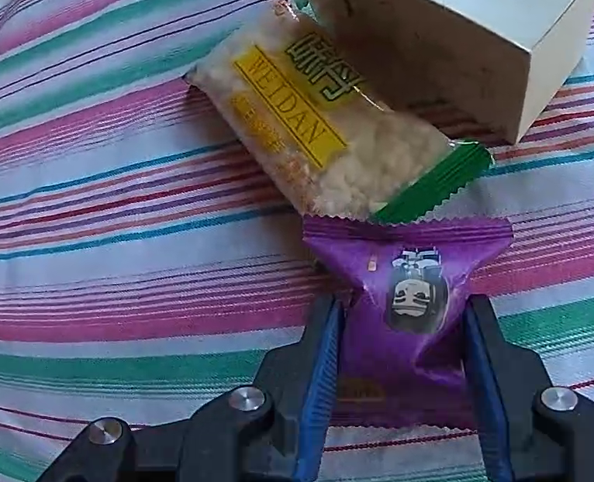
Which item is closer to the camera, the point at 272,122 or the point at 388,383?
the point at 388,383

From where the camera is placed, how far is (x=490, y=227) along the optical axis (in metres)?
0.119

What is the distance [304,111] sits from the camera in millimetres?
149

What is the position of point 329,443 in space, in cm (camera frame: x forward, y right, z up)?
(13.8, 0.8, -6.3)

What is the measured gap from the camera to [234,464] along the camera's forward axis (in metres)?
0.070

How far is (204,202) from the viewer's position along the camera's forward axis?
0.583 feet

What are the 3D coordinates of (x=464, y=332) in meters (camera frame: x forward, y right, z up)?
(0.107, 0.039, -0.022)

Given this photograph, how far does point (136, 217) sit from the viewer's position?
18.7 centimetres

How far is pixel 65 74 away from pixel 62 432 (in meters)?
0.181

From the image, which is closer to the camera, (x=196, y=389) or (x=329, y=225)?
(x=329, y=225)

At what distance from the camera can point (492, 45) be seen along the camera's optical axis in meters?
0.108

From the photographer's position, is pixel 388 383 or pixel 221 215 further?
pixel 221 215

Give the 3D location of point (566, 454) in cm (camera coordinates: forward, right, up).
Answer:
(6.3, 4.1, -3.7)

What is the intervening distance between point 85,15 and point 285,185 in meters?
0.197

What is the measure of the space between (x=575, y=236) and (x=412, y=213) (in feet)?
0.172

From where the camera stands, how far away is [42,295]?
0.194 m

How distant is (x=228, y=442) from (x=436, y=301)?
0.193ft

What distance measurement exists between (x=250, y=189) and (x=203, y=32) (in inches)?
3.51

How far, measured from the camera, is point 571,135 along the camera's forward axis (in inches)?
5.43

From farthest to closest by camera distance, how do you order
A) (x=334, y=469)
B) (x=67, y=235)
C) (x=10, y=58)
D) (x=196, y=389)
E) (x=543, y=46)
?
(x=10, y=58) > (x=67, y=235) > (x=196, y=389) > (x=334, y=469) > (x=543, y=46)

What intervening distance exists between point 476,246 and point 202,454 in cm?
8.4

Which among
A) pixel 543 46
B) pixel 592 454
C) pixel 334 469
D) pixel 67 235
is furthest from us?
pixel 67 235

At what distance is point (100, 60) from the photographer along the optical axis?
22.6 centimetres
